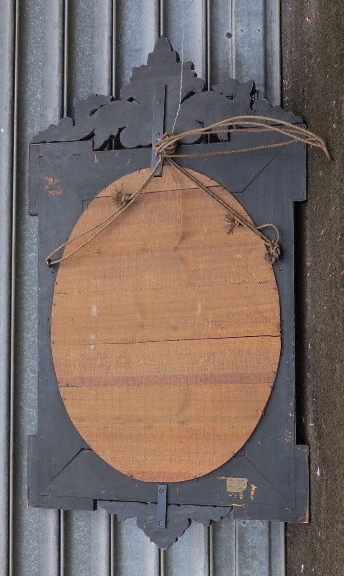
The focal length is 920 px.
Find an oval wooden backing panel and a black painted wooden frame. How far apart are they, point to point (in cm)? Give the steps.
Oval wooden backing panel: at (164, 330), depth ~ 171.3 cm
Black painted wooden frame: at (263, 199), depth ~ 168.8 cm
Offset in the image plane ~ 30.0 cm
Depth offset = 171.3 - 168.8 = 2.5 cm
Total distance = sqrt(offset in the image plane**2 + depth offset**2) = sqrt(30.0**2 + 2.5**2) = 30.1 cm
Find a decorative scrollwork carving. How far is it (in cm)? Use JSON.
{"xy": [140, 105], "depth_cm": 175.5}
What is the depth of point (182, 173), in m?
1.721
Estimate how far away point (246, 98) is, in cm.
170.3
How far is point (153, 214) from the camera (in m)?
1.729
